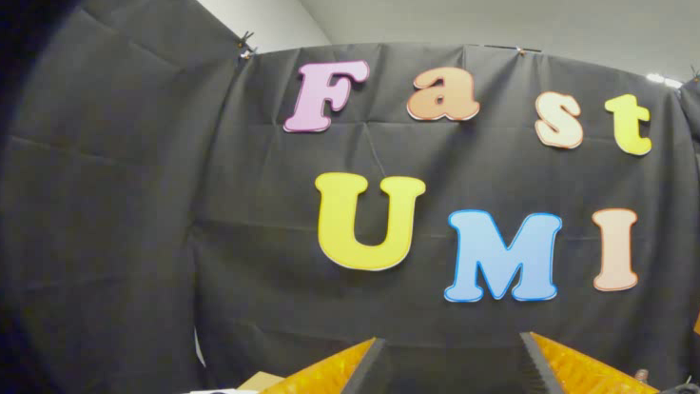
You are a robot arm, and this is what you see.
Q: depth from camera for the spot at pixel (519, 70)
In metres, please.
A: 0.902 meters
Q: depth from camera for the spot at pixel (402, 154)
In metres, please.
A: 0.971 meters
Q: depth from camera for the spot at pixel (293, 15)
In metres, please.
A: 2.091 meters
Q: depth from camera for the spot at pixel (280, 108)
In metres, please.
A: 1.138 meters
Q: depth from camera for the spot at pixel (606, 16)
In metres, please.
A: 1.227 meters
Q: depth from camera for the spot at pixel (440, 33)
In metres, please.
A: 2.193 meters
